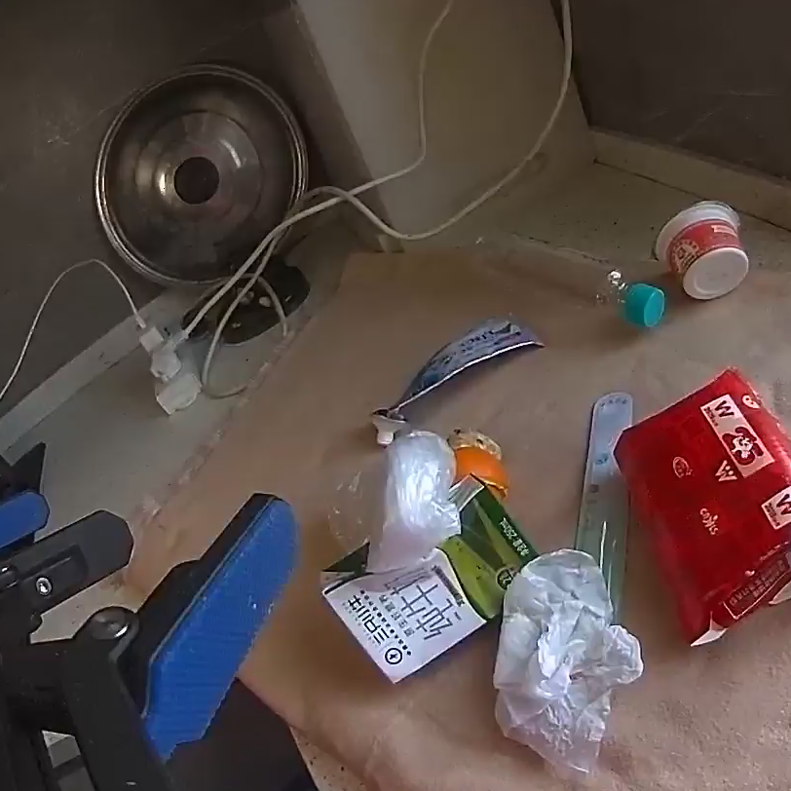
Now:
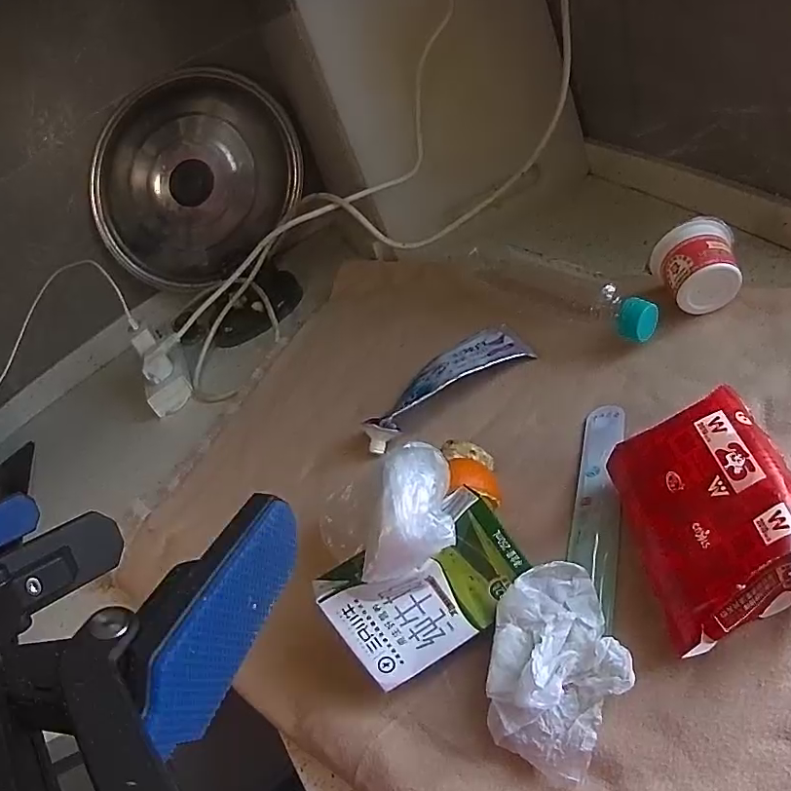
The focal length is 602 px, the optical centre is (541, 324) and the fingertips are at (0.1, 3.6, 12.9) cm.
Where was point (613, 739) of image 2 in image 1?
[622, 729]
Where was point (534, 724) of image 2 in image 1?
[542, 714]
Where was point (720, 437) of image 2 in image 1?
[727, 422]
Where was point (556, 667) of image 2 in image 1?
[563, 656]
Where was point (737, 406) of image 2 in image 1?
[745, 390]
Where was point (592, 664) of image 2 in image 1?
[600, 653]
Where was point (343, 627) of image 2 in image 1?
[349, 619]
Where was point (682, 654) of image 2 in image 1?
[691, 641]
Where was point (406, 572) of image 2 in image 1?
[412, 562]
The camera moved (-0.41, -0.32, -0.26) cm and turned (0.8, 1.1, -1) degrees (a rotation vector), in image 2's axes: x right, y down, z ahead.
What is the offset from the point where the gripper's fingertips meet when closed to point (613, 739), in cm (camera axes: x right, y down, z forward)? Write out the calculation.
In image 1: (622, 729)
Lens distortion: too large to triangulate
Estimated depth ≈ 23.8 cm
Right of the camera ≈ 3.5 cm
Down from the camera ≈ 20.0 cm
Offset = (right, down, depth) - fingertips = (3.5, 20.0, 23.8) - (0.1, 3.6, 12.9) = (3.4, 16.4, 10.9) cm
Between the fingers? no
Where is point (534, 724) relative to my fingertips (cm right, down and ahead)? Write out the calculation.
In image 1: (542, 714)
Lens distortion: large, but it has little effect on this depth
Without the rotation = (542, 714) rotated by (-0.8, -1.1, 1) degrees = (523, 726)
Shift in x = 523 - 534 = -11 px
Pixels from centre = 523 - 541 = -18 px
Depth = (focal length * move right - pixels from centre * move ahead) / shift = (602 * (-0.41) - (-18) * (-0.26)) / (-11) = (-246.82 - 4.68) / (-11) = -251.5 / (-11) = 22.9 cm
Right of the camera ≈ -0.3 cm
Down from the camera ≈ 18.1 cm
Offset = (right, down, depth) - fingertips = (-0.3, 18.1, 22.9) - (0.1, 3.6, 12.9) = (-0.4, 14.5, 10.0) cm
Between the fingers? no
